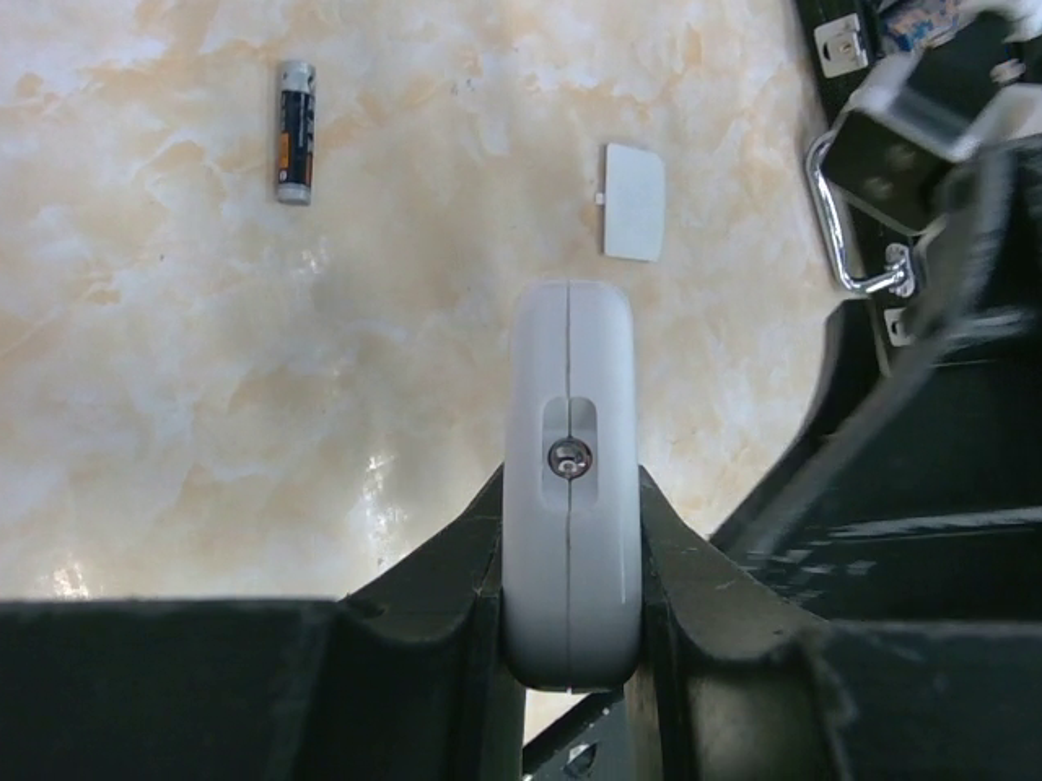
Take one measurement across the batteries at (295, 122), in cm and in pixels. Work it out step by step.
Physical span ≈ 4.3 cm
Edges: (293, 203), (297, 62)
Apparent span = √((297 − 293)² + (203 − 62)²) = 141 px
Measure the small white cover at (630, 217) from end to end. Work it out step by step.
Physical span ≈ 5.0 cm
Edges: (630, 147), (630, 259)
Apparent span = 259 − 147 = 112 px
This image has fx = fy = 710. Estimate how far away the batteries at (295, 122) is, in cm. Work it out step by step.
Distance from the camera = focal length × physical span ÷ apparent span = 710 × 4.3 ÷ 141 = 21.7 cm
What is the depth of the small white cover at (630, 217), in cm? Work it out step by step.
Distance from the camera = focal length × physical span ÷ apparent span = 710 × 5.0 ÷ 112 = 31.7 cm
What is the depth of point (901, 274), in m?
0.437
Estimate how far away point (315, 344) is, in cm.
22.9
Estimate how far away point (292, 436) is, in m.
0.226
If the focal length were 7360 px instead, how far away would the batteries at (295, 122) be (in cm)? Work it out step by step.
Distance from the camera = focal length × physical span ÷ apparent span = 7360 × 4.3 ÷ 141 = 224.5 cm
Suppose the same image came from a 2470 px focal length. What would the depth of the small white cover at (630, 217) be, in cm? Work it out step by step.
Distance from the camera = focal length × physical span ÷ apparent span = 2470 × 5.0 ÷ 112 = 110.3 cm
